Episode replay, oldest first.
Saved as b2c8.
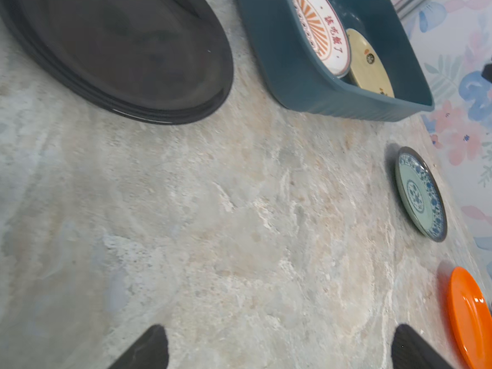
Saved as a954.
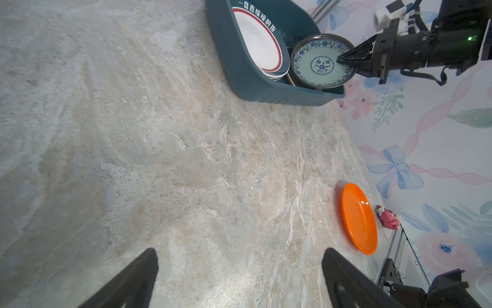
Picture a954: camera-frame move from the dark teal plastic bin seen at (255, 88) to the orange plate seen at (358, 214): 26.6 cm to the right, 23.5 cm down and 15.3 cm forward
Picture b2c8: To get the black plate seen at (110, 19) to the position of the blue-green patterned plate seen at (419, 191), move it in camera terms 35.3 cm to the right, 12.9 cm down and 27.6 cm forward.
